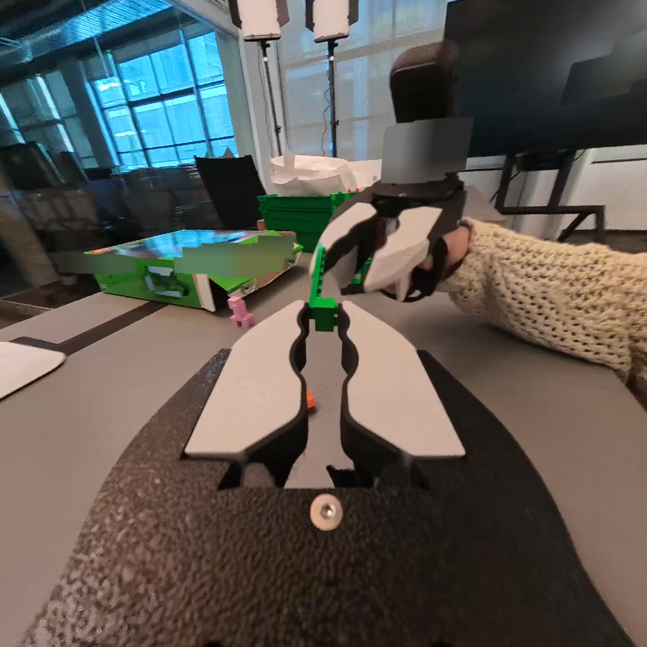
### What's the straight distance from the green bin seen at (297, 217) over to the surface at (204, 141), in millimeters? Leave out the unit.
4629

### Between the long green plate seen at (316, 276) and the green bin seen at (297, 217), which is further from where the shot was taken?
green bin

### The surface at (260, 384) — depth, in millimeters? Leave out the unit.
81

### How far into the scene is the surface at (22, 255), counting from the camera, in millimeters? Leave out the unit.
2687

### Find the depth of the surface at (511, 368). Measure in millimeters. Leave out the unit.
262

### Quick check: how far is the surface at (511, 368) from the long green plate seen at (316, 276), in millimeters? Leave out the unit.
223

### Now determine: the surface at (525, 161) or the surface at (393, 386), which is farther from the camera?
surface at (525, 161)

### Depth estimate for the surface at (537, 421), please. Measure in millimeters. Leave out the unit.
208

